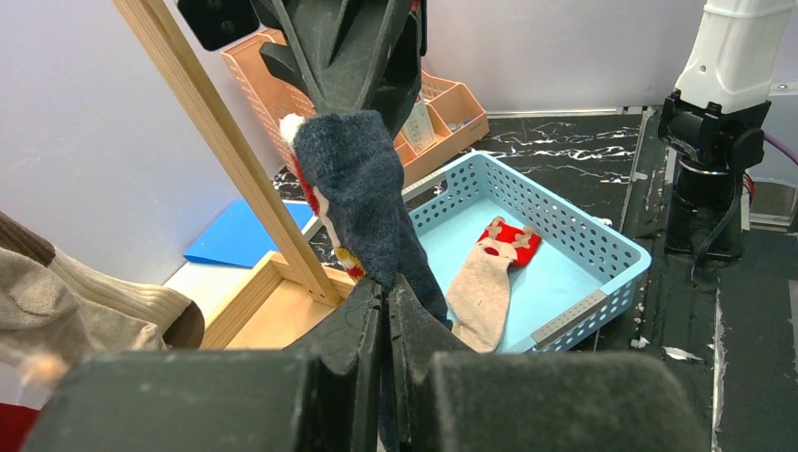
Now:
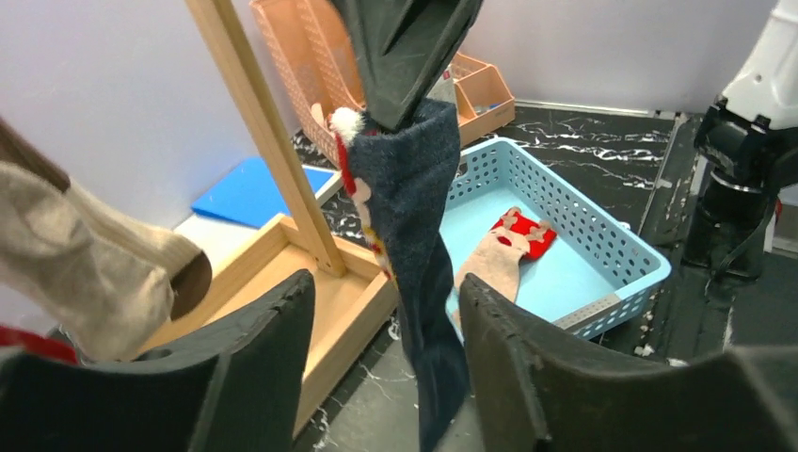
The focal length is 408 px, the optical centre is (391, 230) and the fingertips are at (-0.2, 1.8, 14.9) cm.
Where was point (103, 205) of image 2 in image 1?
[88, 269]
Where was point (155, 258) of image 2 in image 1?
[145, 314]
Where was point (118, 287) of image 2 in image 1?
[109, 347]
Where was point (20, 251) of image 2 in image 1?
[6, 325]
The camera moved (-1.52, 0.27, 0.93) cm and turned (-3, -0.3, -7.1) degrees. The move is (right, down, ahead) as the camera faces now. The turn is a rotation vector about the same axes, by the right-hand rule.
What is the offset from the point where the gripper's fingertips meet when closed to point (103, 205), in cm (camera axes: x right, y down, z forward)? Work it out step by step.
Match in image 1: (88, 269)
Lens distortion: small
With the camera's turn undone = (88, 269) rotated by (3, 0.3, 7.1) degrees = (91, 210)
Disparity in x = 91 - 103 = -12 px
Pixels from centre = 91 - 391 = -300 px
Depth = (focal length × move right - pixels from centre × move ahead) / disparity = (408 × (-1.52) - (-300) × 0.93) / (-12) = (-620.16 - (-279)) / (-12) = -341.16 / (-12) = 28.4 cm
Right of the camera ≈ -20.4 cm
Down from the camera ≈ -1.7 cm
From the fingertips = (right, down, depth) - fingertips = (-20.4, -1.7, 28.4) - (-0.2, 1.8, 14.9) = (-20.2, -3.5, 13.5) cm
Between the fingers? no
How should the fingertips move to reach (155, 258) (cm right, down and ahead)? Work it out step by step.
Match in image 1: (145, 314)
Lens distortion: small, but the shift is too small to rely on once the turn is undone
Depth by eye ≈ 33.2 cm
Right of the camera ≈ -19.4 cm
Down from the camera ≈ 2.3 cm
From the fingertips = (right, down, depth) - fingertips = (-19.4, 2.3, 33.2) - (-0.2, 1.8, 14.9) = (-19.2, 0.5, 18.3) cm
Between the fingers? no
